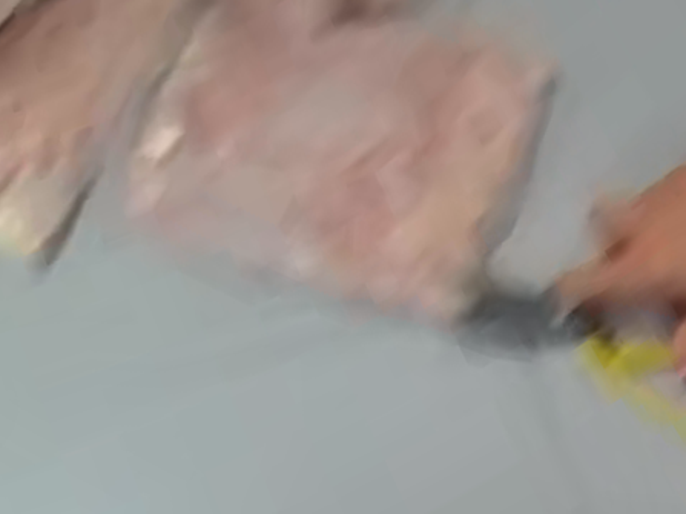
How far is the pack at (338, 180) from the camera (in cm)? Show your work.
Edge pixels: (160, 86), (515, 200)
Physical size ≈ 24.2 cm
Size in pixels = √((515 − 160)² + (200 − 86)²) = 373 px
Focal length ≈ 1170 px
Distance = focal length × physical size / size in pixels = 1170 × 24.2 / 373 = 75.9 cm
